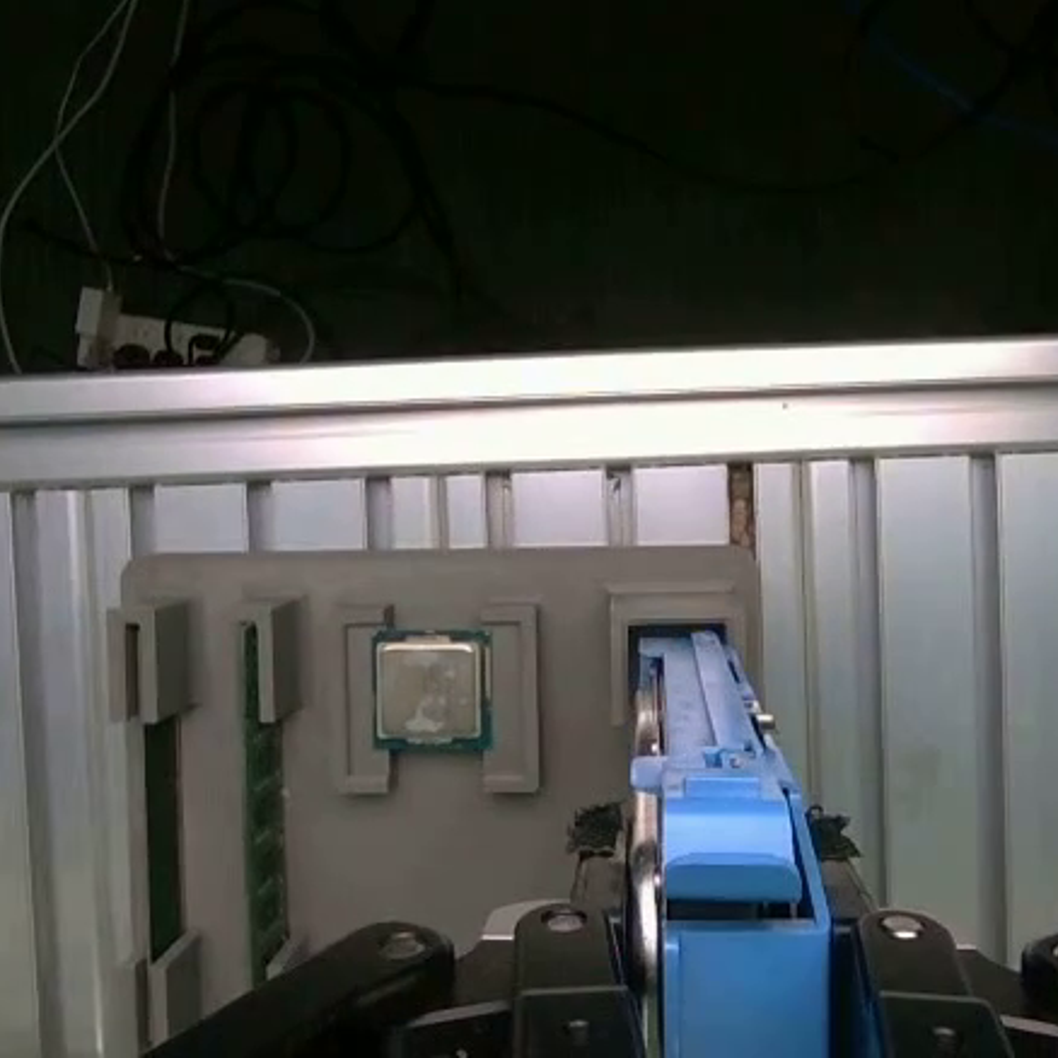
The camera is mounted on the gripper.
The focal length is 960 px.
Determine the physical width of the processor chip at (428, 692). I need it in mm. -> 37mm
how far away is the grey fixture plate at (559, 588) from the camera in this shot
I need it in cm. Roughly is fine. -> 31cm
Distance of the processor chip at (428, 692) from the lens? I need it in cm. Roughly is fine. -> 29cm
